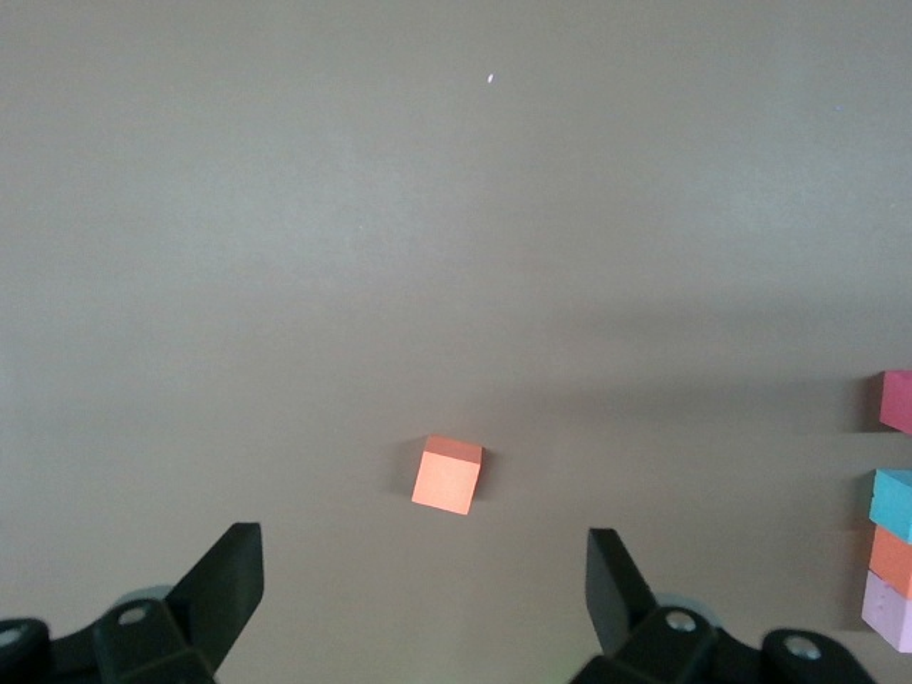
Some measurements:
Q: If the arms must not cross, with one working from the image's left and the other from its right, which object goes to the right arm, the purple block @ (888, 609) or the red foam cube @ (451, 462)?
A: the purple block
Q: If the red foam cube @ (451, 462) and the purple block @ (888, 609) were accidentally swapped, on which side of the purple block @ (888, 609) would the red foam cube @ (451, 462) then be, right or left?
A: right
